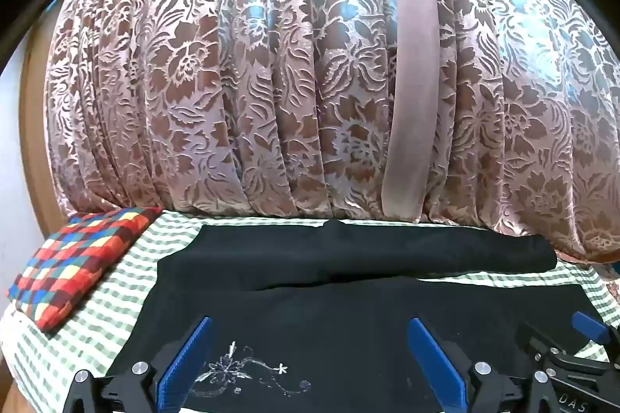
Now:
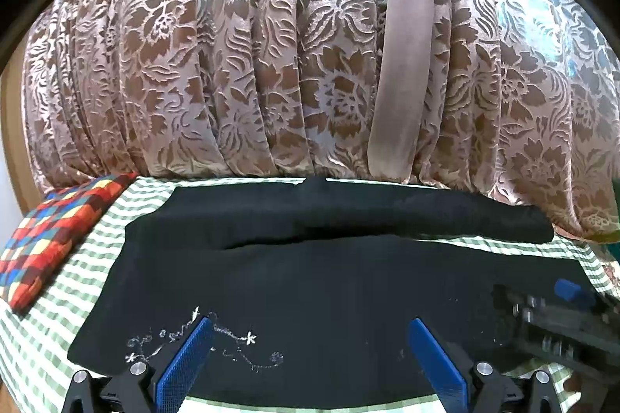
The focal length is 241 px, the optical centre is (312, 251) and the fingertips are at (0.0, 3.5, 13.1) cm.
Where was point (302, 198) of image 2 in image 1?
[323, 241]
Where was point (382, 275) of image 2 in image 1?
[396, 313]
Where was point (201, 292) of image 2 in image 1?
[235, 328]
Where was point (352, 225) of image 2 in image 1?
[370, 267]
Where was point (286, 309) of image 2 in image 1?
[312, 344]
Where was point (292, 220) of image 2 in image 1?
[315, 262]
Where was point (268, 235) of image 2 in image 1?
[293, 278]
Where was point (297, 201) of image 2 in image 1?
[319, 244]
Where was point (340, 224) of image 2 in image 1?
[359, 266]
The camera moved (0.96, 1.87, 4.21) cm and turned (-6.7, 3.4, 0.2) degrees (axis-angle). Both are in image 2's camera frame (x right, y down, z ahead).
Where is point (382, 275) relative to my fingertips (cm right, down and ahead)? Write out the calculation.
In image 1: (396, 313)
Lens distortion: small
Without the rotation = (396, 313) rotated by (6.7, -3.4, -0.2) degrees = (379, 283)
Disparity in y = 283 − 275 = 8 px, too small to triangulate
Estimated depth ≈ 25.7 cm
Right of the camera ≈ 7.8 cm
Down from the camera ≈ 2.7 cm
From the fingertips = (right, down, depth) − fingertips = (7.8, 2.7, 25.7) − (0.0, 3.5, 13.1) = (7.8, -0.8, 12.6) cm
Would the fingertips close on that exact spot? no
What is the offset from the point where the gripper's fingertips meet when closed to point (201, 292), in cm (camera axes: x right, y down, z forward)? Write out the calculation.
In image 1: (235, 328)
Lens distortion: too large to triangulate
Estimated depth ≈ 23.5 cm
Right of the camera ≈ -11.9 cm
Down from the camera ≈ 4.4 cm
From the fingertips = (right, down, depth) − fingertips = (-11.9, 4.4, 23.5) − (0.0, 3.5, 13.1) = (-11.9, 0.9, 10.4) cm
Would the fingertips close on that exact spot? no
